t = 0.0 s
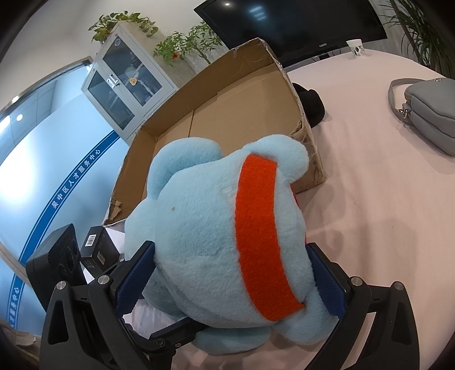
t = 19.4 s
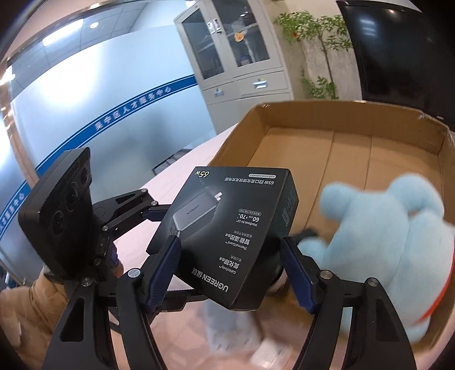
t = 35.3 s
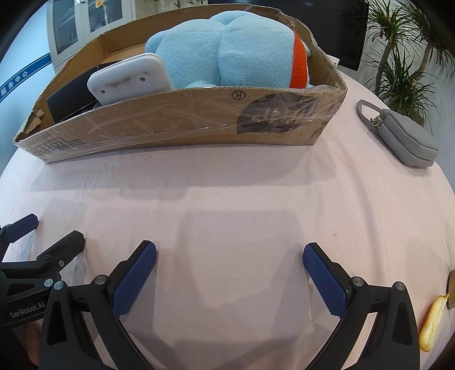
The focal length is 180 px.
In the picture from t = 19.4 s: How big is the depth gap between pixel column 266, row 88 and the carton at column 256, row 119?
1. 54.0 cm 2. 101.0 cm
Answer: 1.
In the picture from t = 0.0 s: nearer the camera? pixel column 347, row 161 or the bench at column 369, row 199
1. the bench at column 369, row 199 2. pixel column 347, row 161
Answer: 1.
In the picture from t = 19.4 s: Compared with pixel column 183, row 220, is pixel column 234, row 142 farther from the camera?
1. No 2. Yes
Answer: 2.
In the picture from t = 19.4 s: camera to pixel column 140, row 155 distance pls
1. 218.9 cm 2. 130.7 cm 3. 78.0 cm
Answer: 2.
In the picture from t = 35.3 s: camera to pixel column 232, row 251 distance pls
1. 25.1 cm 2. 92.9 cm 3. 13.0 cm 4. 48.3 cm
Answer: 3.
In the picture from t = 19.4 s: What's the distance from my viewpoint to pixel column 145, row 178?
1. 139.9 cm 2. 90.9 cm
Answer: 1.
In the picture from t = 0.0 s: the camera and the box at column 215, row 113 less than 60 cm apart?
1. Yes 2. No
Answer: 1.
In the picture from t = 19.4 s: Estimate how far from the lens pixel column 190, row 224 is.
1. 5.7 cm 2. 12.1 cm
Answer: 2.
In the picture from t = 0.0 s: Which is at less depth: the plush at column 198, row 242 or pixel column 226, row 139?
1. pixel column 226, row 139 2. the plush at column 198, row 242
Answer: 2.
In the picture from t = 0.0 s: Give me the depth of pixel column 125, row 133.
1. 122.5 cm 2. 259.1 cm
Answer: 1.
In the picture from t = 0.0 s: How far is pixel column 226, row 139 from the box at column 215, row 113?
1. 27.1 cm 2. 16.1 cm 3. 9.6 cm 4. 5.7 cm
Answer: 3.
